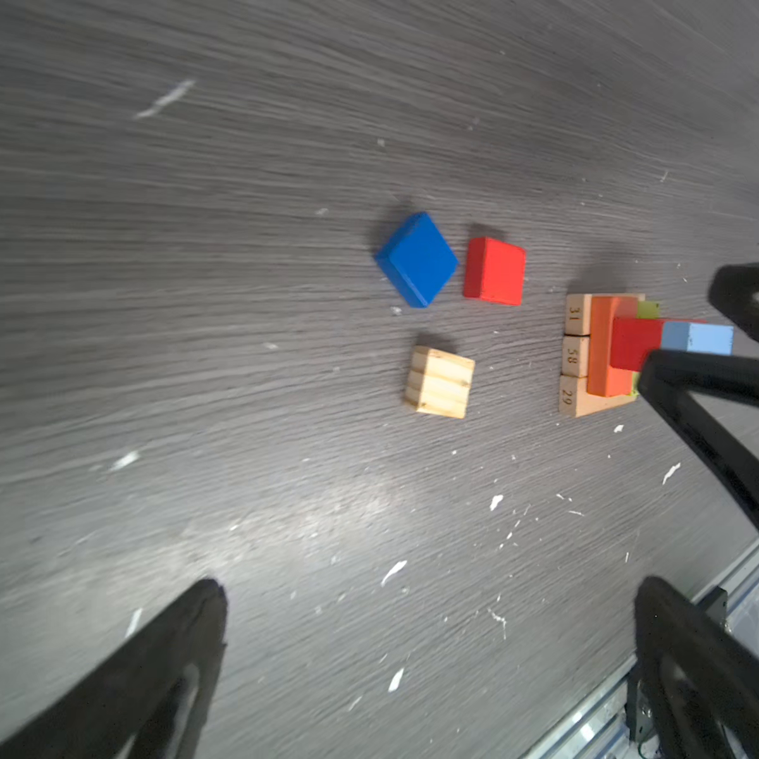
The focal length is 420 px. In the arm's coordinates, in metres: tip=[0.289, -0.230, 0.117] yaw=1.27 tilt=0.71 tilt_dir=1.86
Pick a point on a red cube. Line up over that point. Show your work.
Red cube: at (496, 264)
Spot straight below the gripper: (274, 472)
Error right in the image ≈ 0.110 m
Error up in the image ≈ 0.087 m
Image right, in the arm's axes = (cos(yaw), sin(yaw)) = (cos(1.27), sin(1.27)) = (0.296, 0.955)
Image up, in the arm's axes = (-sin(yaw), cos(yaw)) = (-0.955, 0.296)
Move = error right · image right + error up · image up = 0.110 · (0.296, 0.955) + 0.087 · (-0.955, 0.296) = (-0.051, 0.131) m
New position = tip + move = (0.289, -0.230) + (-0.051, 0.131) = (0.238, -0.099) m
Length of the move = √((-0.051)² + 0.131²) = 0.141 m
Lined up before moving (within 0.02 m)? 0.141 ≥ 0.02, so no
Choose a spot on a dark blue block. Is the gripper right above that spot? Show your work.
Dark blue block: at (416, 259)
Spot straight below the gripper: (274, 472)
Error right in the image ≈ 0.061 m
Error up in the image ≈ 0.085 m
Image right, in the arm's axes = (cos(yaw), sin(yaw)) = (cos(1.27), sin(1.27)) = (0.296, 0.955)
Image up, in the arm's axes = (-sin(yaw), cos(yaw)) = (-0.955, 0.296)
Move = error right · image right + error up · image up = 0.061 · (0.296, 0.955) + 0.085 · (-0.955, 0.296) = (-0.063, 0.083) m
New position = tip + move = (0.289, -0.230) + (-0.063, 0.083) = (0.226, -0.147) m
Length of the move = √((-0.063)² + 0.083²) = 0.104 m
Lined up (within 0.02 m)? 0.104 ≥ 0.02, so no
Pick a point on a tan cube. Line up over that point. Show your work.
Tan cube: at (441, 372)
Spot straight below the gripper: (274, 472)
Error right in the image ≈ 0.077 m
Error up in the image ≈ 0.035 m
Image right, in the arm's axes = (cos(yaw), sin(yaw)) = (cos(1.27), sin(1.27)) = (0.296, 0.955)
Image up, in the arm's axes = (-sin(yaw), cos(yaw)) = (-0.955, 0.296)
Move = error right · image right + error up · image up = 0.077 · (0.296, 0.955) + 0.035 · (-0.955, 0.296) = (-0.011, 0.084) m
New position = tip + move = (0.289, -0.230) + (-0.011, 0.084) = (0.278, -0.146) m
Length of the move = √((-0.011)² + 0.084²) = 0.085 m
Lined up before moving (within 0.02 m)? 0.085 ≥ 0.02, so no
